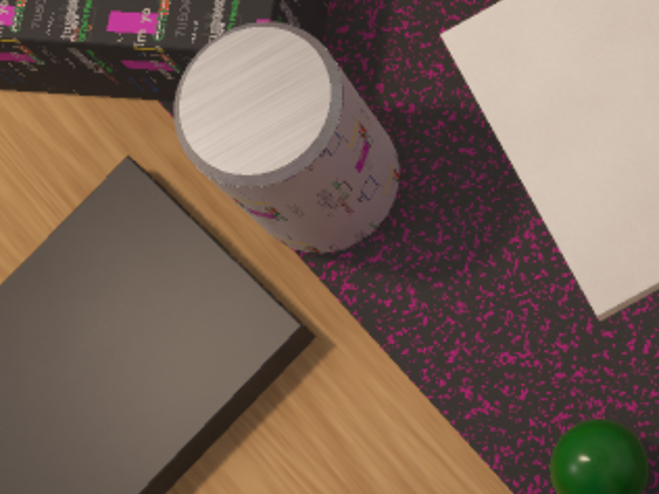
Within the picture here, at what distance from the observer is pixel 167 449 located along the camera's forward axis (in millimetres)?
767

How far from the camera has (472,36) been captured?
432mm

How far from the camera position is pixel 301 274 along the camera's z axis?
798mm

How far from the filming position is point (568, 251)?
0.40m

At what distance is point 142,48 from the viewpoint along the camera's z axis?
0.77 m

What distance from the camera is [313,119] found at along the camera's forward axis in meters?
0.70

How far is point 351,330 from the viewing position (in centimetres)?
78.4
